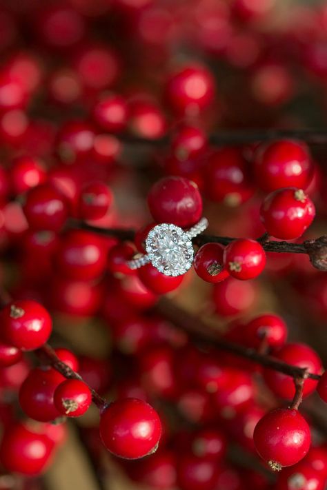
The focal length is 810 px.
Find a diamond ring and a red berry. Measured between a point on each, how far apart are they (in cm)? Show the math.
Diamond ring: at (170, 248), depth ≈ 13.2 cm
Red berry: at (282, 437), depth ≈ 13.6 cm
Offset across the image ≈ 3.7 cm
Depth offset = 13.6 − 13.2 = 0.4 cm
Straight-line distance = √(offset across the image² + depth offset²) = √(3.7² + 0.4²) = 3.7 cm
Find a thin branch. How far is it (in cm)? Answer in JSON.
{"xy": [223, 344], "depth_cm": 16.6}
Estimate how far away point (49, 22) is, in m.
0.235
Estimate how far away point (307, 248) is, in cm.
12.7
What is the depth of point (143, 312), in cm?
19.1
